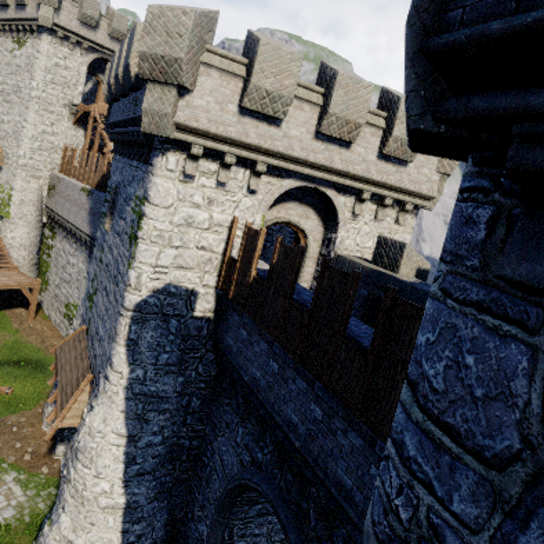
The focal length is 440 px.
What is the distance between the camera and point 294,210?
14.9 meters

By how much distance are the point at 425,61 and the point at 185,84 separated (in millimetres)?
9268

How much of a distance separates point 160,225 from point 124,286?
215 cm

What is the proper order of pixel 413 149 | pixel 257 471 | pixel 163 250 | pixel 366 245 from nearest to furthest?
pixel 413 149 → pixel 257 471 → pixel 163 250 → pixel 366 245

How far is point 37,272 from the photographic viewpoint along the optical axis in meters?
35.1

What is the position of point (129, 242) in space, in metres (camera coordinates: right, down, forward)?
(-4.35, -0.97, 13.42)

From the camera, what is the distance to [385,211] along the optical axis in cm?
1566

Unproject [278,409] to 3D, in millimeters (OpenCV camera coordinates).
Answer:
(138, 2957, 10071)

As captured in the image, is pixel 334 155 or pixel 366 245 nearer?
pixel 334 155

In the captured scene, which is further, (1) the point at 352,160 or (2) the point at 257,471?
(1) the point at 352,160

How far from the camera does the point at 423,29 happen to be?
8.85ft

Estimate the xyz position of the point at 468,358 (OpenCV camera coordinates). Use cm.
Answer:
(124, 52, 284)

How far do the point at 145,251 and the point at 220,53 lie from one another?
228 inches

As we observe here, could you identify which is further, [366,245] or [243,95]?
[366,245]

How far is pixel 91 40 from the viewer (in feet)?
104

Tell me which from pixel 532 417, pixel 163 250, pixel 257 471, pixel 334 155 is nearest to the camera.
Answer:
pixel 532 417

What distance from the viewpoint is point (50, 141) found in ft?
106

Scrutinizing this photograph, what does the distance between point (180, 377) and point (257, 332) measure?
3810 millimetres

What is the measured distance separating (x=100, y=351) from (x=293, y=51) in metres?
11.2

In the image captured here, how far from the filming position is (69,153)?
33971 millimetres

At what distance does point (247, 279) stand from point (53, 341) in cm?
2234

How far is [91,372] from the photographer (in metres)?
15.8

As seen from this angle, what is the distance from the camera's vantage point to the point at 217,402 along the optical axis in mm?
14178
